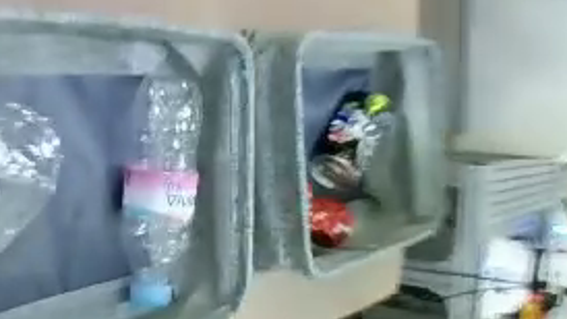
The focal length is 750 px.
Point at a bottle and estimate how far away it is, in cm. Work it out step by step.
Pixel: (162, 172)
Opposite edges: (151, 310), (169, 77)
Size in the image = sqrt((169 - 151)^2 + (310 - 77)^2) = 234 px
Physical size ≈ 18.4 cm
Distance from the camera = focal length * physical size / size in the image = 750 * 18.4 / 234 = 59.0 cm
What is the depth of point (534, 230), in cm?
215.7
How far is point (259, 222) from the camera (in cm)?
67.0
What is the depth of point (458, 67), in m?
3.514
